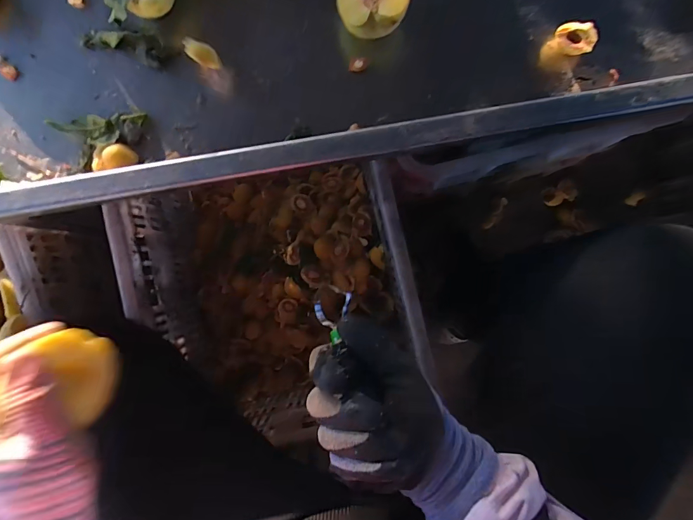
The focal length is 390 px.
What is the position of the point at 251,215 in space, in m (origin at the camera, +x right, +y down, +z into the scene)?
(-0.166, -0.077, 0.673)

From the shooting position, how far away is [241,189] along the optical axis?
0.676 meters

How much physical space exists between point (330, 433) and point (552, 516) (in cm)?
16.6

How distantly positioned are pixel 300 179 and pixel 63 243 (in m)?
0.384

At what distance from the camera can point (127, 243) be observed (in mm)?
490

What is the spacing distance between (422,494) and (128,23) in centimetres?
47.4

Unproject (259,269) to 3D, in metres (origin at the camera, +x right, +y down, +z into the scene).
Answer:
(-0.146, 0.015, 0.645)

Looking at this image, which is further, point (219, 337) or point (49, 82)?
point (219, 337)

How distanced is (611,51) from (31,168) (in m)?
0.551

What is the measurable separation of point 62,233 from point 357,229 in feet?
1.505

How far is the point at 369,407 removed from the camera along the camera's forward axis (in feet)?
0.828

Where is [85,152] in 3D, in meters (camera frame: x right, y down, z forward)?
(-0.246, -0.101, 0.363)

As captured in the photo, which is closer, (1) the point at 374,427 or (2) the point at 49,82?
(1) the point at 374,427

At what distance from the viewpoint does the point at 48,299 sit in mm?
530

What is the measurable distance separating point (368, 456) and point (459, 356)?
439 mm

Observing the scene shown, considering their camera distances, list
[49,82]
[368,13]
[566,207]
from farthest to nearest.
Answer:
[566,207] → [49,82] → [368,13]

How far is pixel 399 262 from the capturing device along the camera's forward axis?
47.6 cm

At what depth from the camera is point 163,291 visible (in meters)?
0.544

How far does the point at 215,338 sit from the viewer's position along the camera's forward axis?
647 millimetres

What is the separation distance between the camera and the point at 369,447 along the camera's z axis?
24.6cm

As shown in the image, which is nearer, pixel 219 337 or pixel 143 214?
pixel 143 214

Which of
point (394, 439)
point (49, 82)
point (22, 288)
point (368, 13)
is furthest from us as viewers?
point (22, 288)

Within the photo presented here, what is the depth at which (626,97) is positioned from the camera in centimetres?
29.9
